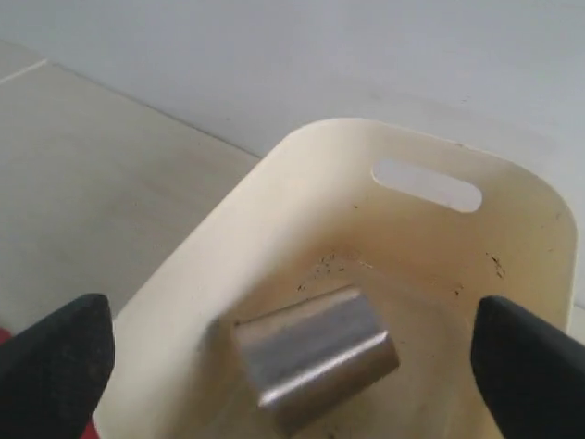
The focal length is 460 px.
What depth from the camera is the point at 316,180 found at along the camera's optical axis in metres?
0.338

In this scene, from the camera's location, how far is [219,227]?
0.258 meters

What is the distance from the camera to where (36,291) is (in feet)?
1.279

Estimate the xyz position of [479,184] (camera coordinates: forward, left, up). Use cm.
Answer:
(30.1, -12.3, 2.3)

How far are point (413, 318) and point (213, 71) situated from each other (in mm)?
309

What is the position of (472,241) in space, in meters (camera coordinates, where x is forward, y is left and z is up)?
(0.329, -0.128, -0.015)

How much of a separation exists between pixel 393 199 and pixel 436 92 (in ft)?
0.278

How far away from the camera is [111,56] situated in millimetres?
566

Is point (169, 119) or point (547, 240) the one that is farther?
point (169, 119)

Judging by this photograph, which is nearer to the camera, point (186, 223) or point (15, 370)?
point (15, 370)

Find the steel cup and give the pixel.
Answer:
(317, 352)

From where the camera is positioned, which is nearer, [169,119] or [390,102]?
[390,102]

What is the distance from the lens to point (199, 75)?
486 mm

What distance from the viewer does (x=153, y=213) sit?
44.9 cm

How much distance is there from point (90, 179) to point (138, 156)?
5.7cm

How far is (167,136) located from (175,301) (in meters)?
0.342

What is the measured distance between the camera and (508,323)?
4.10 inches

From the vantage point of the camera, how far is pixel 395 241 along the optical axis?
14.66 inches
